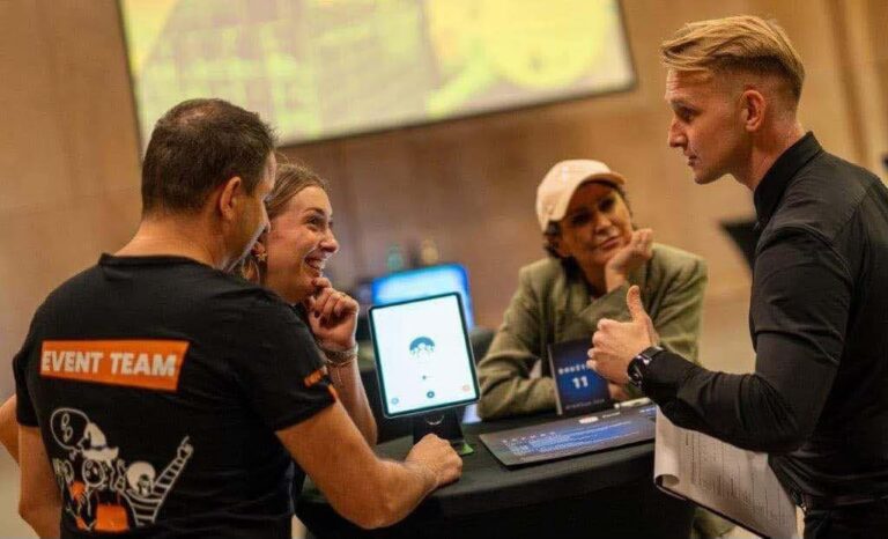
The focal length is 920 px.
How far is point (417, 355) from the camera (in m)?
1.820
